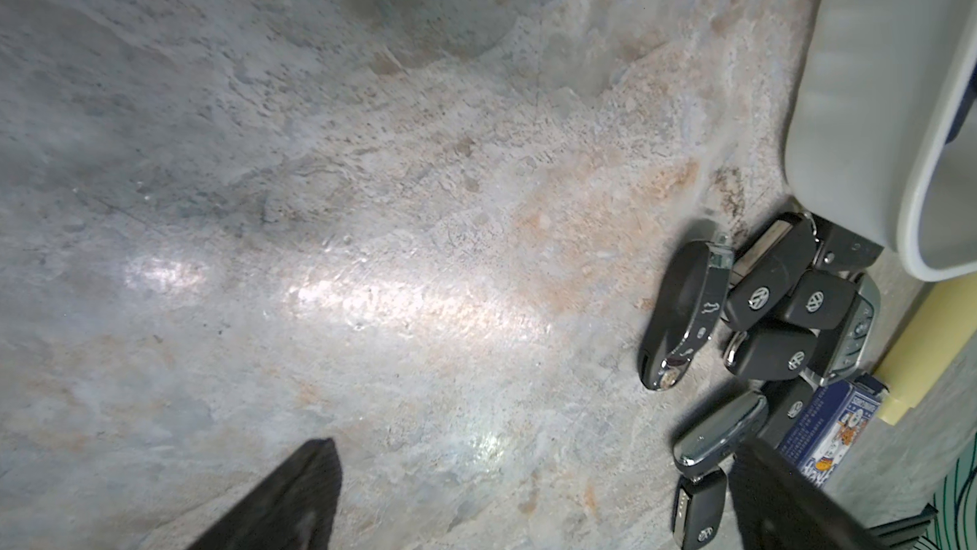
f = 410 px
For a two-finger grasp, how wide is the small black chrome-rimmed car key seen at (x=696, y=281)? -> 2.9 cm or so.
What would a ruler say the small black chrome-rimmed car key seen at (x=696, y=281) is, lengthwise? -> It measures roughly 7.6 cm.
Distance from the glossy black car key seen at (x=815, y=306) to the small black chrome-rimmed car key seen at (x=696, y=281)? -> Roughly 10.2 cm.
